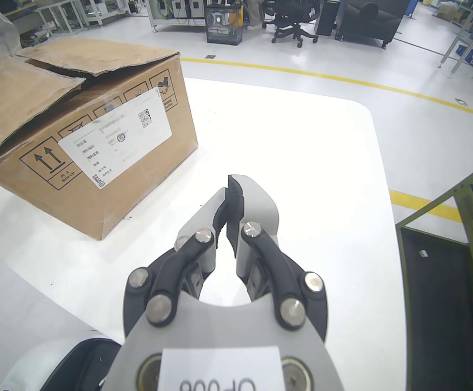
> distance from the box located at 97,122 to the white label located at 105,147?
They're about 3.0 centimeters apart.
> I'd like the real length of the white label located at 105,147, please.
12.5 centimeters.
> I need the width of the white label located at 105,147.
It measures about 7.2 centimeters.
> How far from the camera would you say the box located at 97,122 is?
The box located at 97,122 sits about 18.6 centimeters away.
